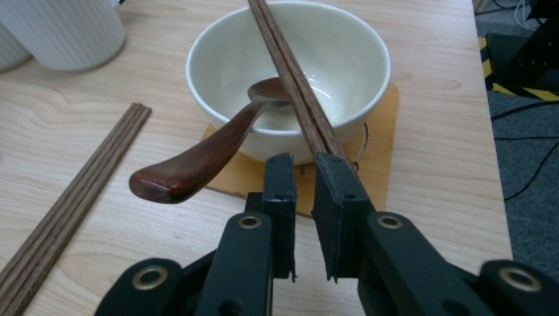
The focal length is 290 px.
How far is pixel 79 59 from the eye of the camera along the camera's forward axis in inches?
10.26

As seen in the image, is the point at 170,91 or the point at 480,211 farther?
the point at 170,91

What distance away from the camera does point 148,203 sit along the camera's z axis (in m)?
0.197

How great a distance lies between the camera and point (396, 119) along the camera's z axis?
22.7 cm

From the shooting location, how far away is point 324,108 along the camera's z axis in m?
0.220

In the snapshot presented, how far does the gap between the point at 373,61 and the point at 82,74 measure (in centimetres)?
26.6

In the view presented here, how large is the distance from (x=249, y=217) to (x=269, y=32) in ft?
0.466

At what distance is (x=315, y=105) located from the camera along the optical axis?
0.126 meters

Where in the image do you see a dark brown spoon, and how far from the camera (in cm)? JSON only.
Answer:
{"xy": [198, 161], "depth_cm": 9.1}

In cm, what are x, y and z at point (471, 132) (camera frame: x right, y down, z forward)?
(15.0, -2.0, 22.0)

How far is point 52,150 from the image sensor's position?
0.735ft

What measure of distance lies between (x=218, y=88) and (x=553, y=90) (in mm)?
1353

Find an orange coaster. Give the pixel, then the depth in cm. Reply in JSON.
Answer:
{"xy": [385, 124], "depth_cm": 22.4}

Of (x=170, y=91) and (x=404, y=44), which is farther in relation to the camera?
(x=404, y=44)

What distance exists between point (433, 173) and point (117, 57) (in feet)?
0.998

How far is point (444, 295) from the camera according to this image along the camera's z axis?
0.161ft

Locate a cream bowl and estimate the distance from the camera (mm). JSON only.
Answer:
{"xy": [369, 73], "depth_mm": 184}

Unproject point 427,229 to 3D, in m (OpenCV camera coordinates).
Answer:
(0.095, 0.046, 0.180)

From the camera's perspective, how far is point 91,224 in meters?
0.190

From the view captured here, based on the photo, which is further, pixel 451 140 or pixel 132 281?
pixel 451 140
